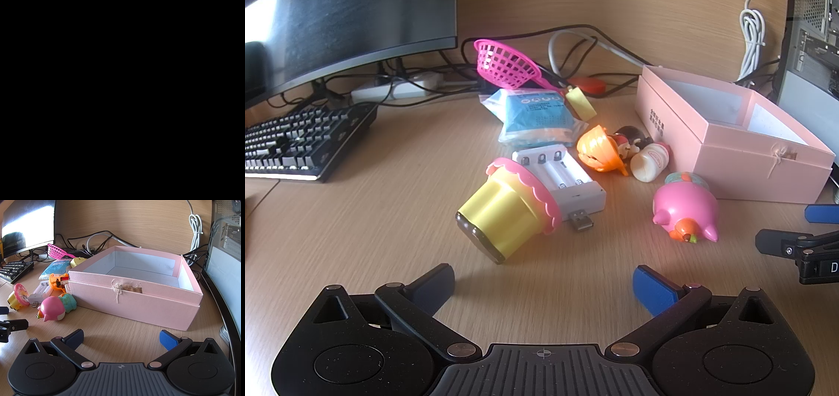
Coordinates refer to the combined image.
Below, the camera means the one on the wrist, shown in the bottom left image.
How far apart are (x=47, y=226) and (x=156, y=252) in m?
0.417

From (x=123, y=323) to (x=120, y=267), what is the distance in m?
0.204

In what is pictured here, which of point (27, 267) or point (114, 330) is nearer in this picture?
point (114, 330)

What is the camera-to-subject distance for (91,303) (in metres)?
0.182

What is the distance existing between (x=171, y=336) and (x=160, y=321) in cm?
5.2

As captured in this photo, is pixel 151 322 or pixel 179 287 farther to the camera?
pixel 179 287

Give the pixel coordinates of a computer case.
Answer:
[228,252]

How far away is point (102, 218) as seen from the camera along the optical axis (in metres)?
0.376

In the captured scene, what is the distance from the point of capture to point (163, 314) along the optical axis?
0.147 meters

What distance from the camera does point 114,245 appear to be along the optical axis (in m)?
0.428

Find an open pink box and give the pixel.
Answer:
[135,297]

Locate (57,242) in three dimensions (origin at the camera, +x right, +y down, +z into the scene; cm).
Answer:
(-33.5, -30.1, 49.7)

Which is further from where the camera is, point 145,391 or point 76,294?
point 76,294

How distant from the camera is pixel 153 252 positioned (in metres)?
0.280

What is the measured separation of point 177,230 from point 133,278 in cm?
24.1

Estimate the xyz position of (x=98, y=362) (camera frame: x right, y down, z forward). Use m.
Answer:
(-0.026, 0.075, 0.117)

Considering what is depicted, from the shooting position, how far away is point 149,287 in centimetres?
13.5

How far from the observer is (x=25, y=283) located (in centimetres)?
29.2

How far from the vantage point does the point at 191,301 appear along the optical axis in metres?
0.123
